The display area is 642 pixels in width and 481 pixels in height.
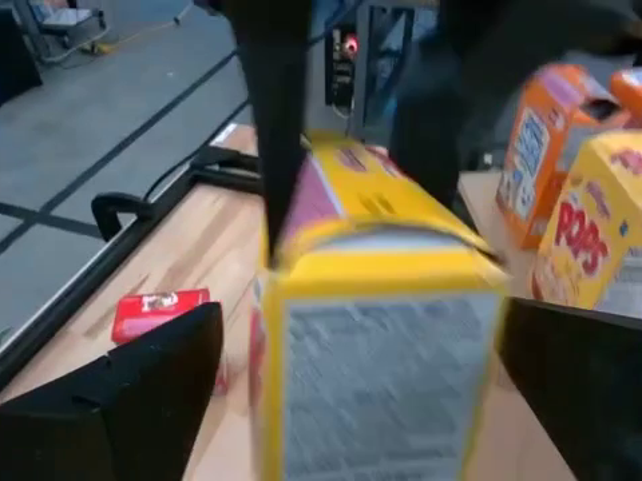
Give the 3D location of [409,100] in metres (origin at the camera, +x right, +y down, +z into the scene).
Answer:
(0.026, -0.041, 0.129)

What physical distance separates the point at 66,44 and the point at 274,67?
3.93 m

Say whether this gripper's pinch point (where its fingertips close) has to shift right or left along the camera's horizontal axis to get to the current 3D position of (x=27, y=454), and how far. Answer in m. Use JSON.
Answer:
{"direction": "left", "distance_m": 0.043}

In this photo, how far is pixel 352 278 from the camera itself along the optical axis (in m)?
0.08

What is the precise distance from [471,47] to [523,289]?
26.4 cm

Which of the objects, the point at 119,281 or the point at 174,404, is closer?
the point at 174,404

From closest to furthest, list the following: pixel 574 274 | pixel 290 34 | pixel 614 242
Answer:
pixel 290 34 → pixel 614 242 → pixel 574 274

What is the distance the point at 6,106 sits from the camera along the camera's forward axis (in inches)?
106.14

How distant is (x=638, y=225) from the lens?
215mm

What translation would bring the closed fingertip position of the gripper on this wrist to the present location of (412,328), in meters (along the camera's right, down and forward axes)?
(0.009, -0.003, -0.025)

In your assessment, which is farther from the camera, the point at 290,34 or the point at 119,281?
the point at 119,281

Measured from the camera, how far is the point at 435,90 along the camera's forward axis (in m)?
0.12

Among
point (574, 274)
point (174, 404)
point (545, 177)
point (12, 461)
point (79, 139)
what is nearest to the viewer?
point (12, 461)

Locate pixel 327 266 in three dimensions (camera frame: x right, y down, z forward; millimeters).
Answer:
(1, 5, 80)

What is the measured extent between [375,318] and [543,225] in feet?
1.00

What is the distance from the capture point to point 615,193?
0.23 meters

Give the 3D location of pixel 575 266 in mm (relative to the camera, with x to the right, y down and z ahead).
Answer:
(158, 16, 268)

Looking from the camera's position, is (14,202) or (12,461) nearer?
(12,461)

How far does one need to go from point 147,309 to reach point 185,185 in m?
0.35

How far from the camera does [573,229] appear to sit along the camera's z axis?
0.27 meters

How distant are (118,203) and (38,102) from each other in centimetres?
276.9

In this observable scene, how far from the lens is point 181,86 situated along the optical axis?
2.85m

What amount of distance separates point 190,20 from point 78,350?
403.3cm

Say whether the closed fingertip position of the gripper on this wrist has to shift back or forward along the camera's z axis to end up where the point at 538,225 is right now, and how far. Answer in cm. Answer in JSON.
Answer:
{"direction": "forward", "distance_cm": 23.0}

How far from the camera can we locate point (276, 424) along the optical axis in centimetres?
9.0

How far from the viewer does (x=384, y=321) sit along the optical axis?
83 mm

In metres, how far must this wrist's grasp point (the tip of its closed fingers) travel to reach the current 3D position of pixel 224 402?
0.37
